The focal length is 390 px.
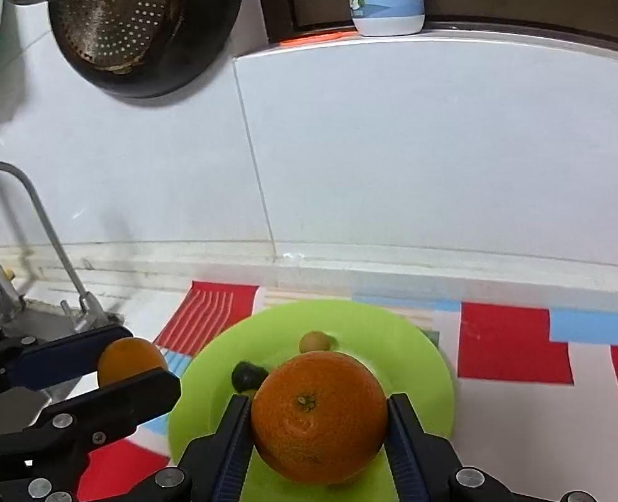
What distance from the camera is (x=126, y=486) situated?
9.16 inches

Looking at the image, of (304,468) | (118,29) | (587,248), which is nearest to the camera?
(304,468)

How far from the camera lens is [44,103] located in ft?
1.232

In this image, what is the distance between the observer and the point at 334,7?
30.6 centimetres

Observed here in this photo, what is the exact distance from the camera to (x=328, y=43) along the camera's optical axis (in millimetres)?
270

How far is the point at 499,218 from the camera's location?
0.300 metres

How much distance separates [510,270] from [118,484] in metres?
0.378

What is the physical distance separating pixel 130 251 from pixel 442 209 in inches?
14.81

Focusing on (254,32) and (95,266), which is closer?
(254,32)

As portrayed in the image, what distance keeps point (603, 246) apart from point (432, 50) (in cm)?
22.3

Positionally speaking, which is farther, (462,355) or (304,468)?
(462,355)

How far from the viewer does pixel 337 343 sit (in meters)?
0.327

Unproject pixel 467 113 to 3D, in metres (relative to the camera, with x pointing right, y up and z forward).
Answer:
(0.118, 0.107, 0.264)

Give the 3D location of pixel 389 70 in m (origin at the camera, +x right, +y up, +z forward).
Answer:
(0.059, 0.138, 0.266)

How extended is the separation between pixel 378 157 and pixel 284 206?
0.337ft

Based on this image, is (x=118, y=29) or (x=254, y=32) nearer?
(x=118, y=29)

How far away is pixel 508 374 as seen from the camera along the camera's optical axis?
0.894ft

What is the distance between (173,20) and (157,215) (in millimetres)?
232

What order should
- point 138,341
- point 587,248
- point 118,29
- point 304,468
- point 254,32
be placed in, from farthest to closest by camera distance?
point 254,32 > point 587,248 > point 118,29 > point 138,341 > point 304,468

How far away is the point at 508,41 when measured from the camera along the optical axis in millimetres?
224

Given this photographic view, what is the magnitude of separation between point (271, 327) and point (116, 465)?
18.5cm

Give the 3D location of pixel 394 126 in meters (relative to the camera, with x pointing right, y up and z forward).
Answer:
(0.066, 0.099, 0.290)

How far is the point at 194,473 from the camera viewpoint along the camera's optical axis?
73 mm
